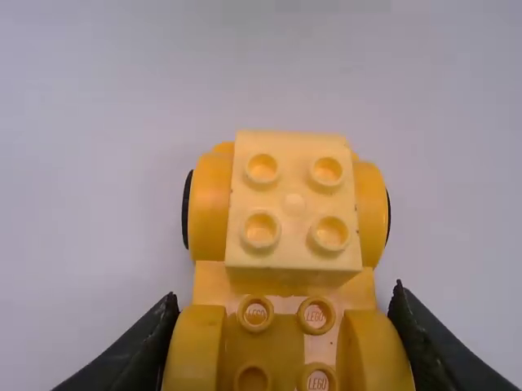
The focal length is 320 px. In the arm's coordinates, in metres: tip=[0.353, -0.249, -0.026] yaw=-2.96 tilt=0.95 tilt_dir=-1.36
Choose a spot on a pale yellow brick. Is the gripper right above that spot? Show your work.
Pale yellow brick: pixel (294, 204)
Where the gripper would land: (269, 314)
Offset right in the picture ~ 0.007 m
Offset up in the picture ~ 0.019 m
Picture right, in the arm's axes = (cos(yaw), sin(yaw)) = (cos(-2.96), sin(-2.96)) = (-0.984, -0.181)
Picture up, in the arm's axes = (-sin(yaw), cos(yaw)) = (0.181, -0.984)
Move = offset right * picture right + offset up * picture up = 0.007 * (-0.984, -0.181) + 0.019 * (0.181, -0.984) = (-0.003, -0.020) m
New position = tip + move = (0.353, -0.249) + (-0.003, -0.020) = (0.350, -0.269) m
Distance to move = sqrt((-0.003)**2 + (-0.020)**2) = 0.02022 m
Lined up (within 0.02 m)? 0.02022 >= 0.02, so no
